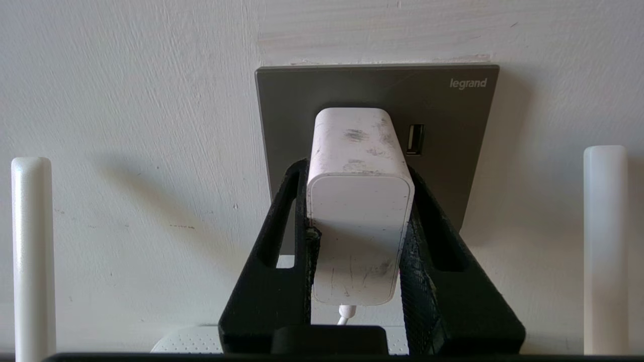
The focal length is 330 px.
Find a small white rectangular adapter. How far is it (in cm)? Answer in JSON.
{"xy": [357, 200], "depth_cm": 8.4}
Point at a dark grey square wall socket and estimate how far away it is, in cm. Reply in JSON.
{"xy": [453, 115], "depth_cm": 11.2}
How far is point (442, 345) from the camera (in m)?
0.06
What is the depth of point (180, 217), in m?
0.15
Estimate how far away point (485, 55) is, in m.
0.11
